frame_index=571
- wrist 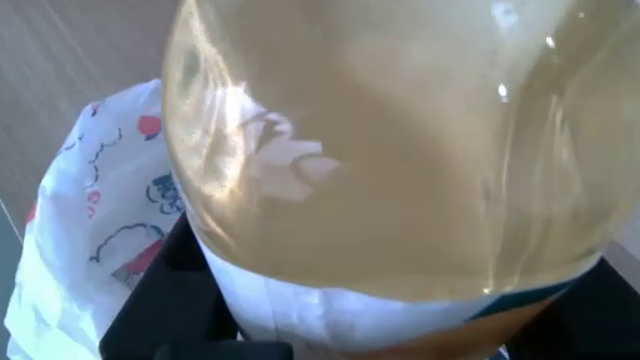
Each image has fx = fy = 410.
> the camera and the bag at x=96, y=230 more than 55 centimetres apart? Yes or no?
no
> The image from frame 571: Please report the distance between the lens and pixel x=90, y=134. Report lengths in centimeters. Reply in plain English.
About 30.2 centimetres from the camera.
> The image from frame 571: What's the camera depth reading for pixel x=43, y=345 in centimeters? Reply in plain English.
The camera is 25.3 centimetres from pixel x=43, y=345.
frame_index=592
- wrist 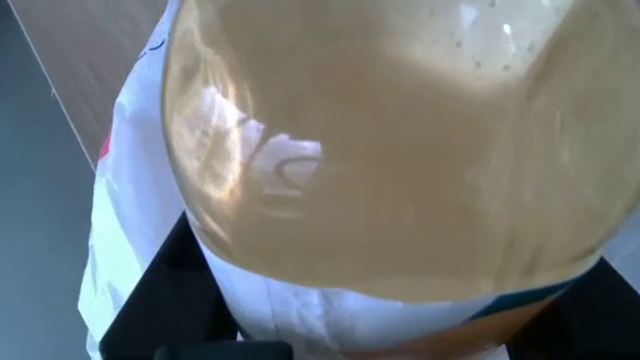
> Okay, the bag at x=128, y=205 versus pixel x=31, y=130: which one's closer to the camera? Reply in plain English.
I'd say the bag at x=128, y=205.
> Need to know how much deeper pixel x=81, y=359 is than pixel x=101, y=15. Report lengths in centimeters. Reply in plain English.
Roughly 47.7 centimetres farther from the camera.
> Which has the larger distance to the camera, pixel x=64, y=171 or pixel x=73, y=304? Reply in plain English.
That's pixel x=64, y=171.
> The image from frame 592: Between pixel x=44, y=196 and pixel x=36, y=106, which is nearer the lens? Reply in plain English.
Pixel x=44, y=196 is closer.
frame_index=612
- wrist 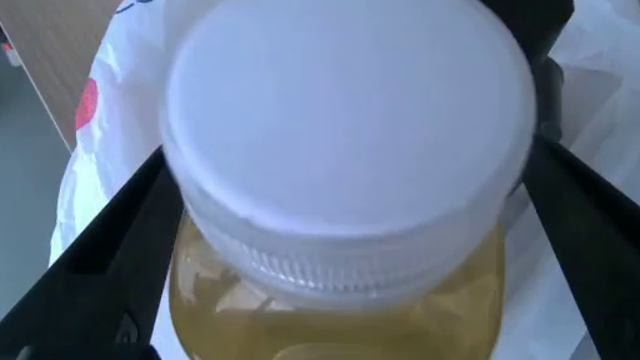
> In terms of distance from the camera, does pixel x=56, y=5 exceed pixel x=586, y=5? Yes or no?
yes
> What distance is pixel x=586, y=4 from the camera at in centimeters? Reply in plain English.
20.7 centimetres or so.
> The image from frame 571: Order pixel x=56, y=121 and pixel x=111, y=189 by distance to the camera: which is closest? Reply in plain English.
Closer: pixel x=111, y=189
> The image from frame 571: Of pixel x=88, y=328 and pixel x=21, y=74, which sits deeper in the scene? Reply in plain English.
It would be pixel x=21, y=74.
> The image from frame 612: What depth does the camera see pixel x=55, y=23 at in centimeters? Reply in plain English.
Depth: 31.2 centimetres.
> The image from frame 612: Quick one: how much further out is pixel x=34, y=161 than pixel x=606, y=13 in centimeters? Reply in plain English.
I'd say 84.8 centimetres.
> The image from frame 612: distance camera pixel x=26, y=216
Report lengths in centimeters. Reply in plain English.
It's 97.2 centimetres away.
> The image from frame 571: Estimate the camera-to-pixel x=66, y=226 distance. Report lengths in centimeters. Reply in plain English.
Depth: 26.4 centimetres.
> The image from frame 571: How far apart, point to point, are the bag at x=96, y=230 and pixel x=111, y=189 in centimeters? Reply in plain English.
Best guess: 3.6 centimetres.
